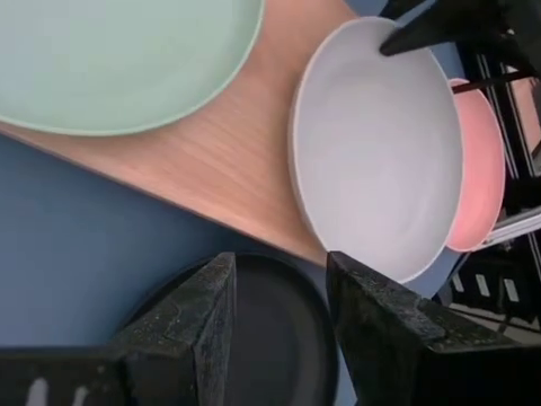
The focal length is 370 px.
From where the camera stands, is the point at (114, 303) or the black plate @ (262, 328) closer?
point at (114, 303)

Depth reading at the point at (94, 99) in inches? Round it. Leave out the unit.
7

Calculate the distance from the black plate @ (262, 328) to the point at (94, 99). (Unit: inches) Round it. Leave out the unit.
8

